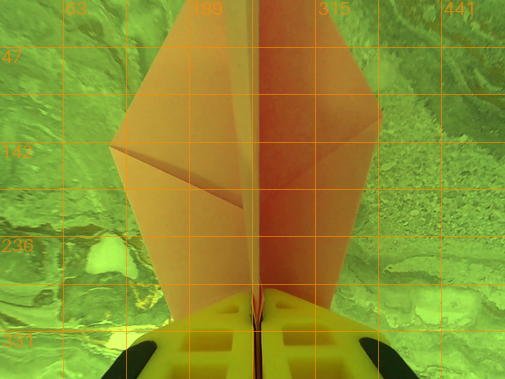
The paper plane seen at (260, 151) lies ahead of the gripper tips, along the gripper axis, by 2.4 cm.
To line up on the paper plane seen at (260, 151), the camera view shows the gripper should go up.
